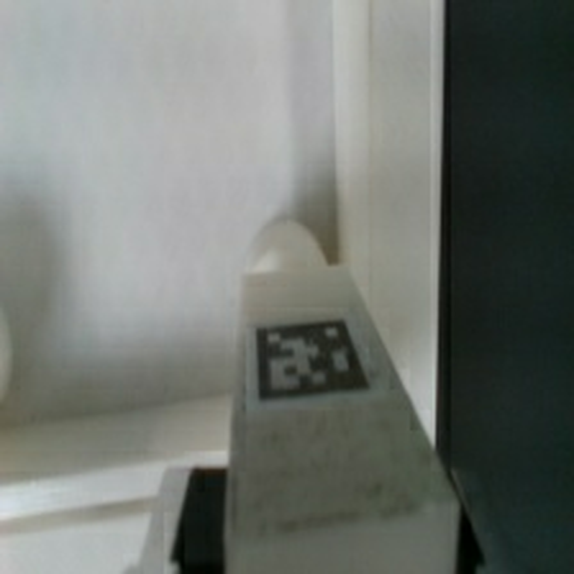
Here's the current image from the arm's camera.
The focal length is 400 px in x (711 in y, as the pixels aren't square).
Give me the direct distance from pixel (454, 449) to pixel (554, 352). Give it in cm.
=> roughly 4.5 cm
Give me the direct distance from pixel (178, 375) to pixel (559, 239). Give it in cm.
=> roughly 14.8 cm
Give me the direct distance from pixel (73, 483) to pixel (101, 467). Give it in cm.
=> roughly 0.9 cm
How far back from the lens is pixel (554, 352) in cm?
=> roughly 16.2 cm
